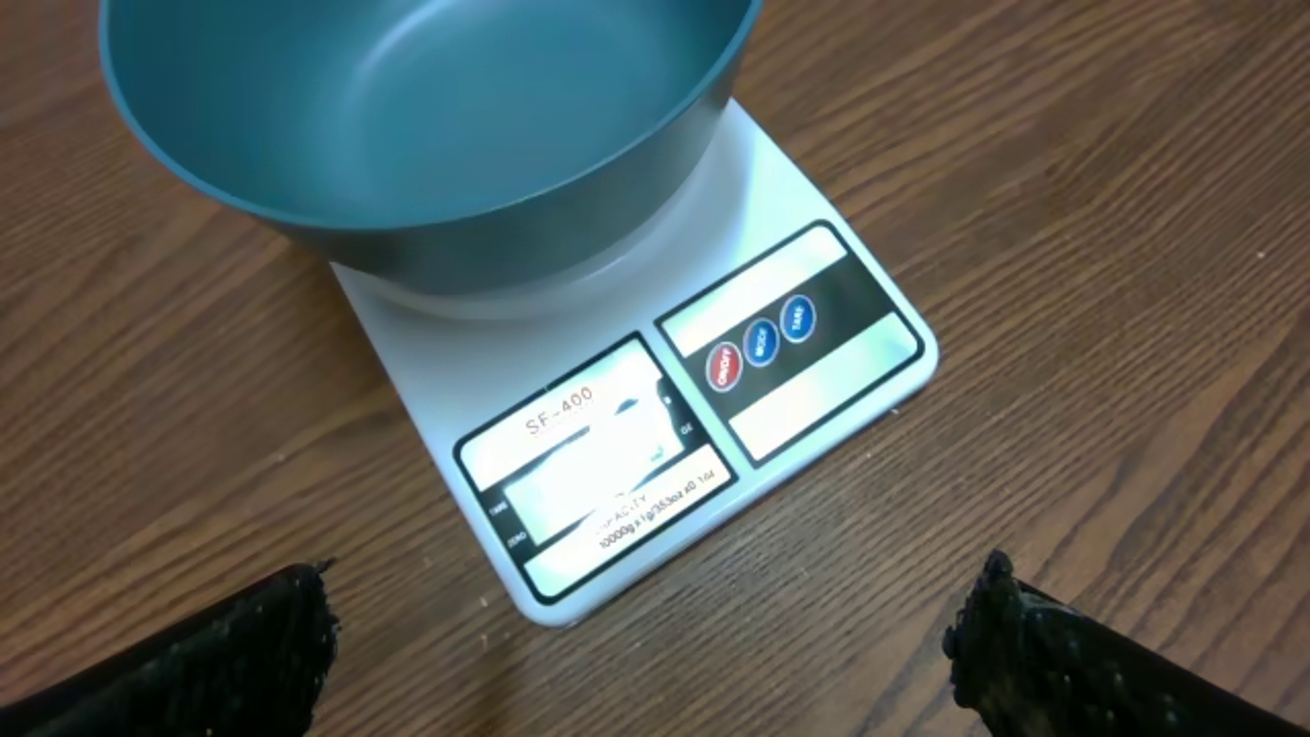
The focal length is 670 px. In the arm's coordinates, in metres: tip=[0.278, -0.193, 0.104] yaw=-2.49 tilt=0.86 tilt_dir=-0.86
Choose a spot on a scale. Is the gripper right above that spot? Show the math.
Scale: pixel (625, 392)
Spot straight below the gripper: (677, 630)
Offset right in the image ≈ -0.015 m
Offset up in the image ≈ 0.068 m
Image right, in the arm's axes = (cos(yaw), sin(yaw)) = (cos(-2.49), sin(-2.49)) = (-0.795, -0.606)
Image up, in the arm's axes = (-sin(yaw), cos(yaw)) = (0.606, -0.795)
Move = offset right * image right + offset up * image up = -0.015 * (-0.795, -0.606) + 0.068 * (0.606, -0.795) = (0.053, -0.045) m
Goal = tip + move = (0.278, -0.193) + (0.053, -0.045) = (0.331, -0.238) m
Distance to move = sqrt(0.053^2 + (-0.045)^2) = 0.070 m
Lined up (within 0.02 m)? 0.070 >= 0.02, so no
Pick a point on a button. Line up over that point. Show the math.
Button: pixel (725, 357)
Spot straight below the gripper: (677, 630)
Offset right in the image ≈ 0.016 m
Offset up in the image ≈ 0.078 m
Image right, in the arm's axes = (cos(yaw), sin(yaw)) = (cos(-2.49), sin(-2.49)) = (-0.795, -0.606)
Image up, in the arm's axes = (-sin(yaw), cos(yaw)) = (0.606, -0.795)
Move = offset right * image right + offset up * image up = 0.016 * (-0.795, -0.606) + 0.078 * (0.606, -0.795) = (0.035, -0.072) m
Goal = tip + move = (0.278, -0.193) + (0.035, -0.072) = (0.313, -0.265) m
Distance to move = sqrt(0.035^2 + (-0.072)^2) = 0.080 m
Lined up to begin with (within 0.02 m)? 0.080 >= 0.02, so no
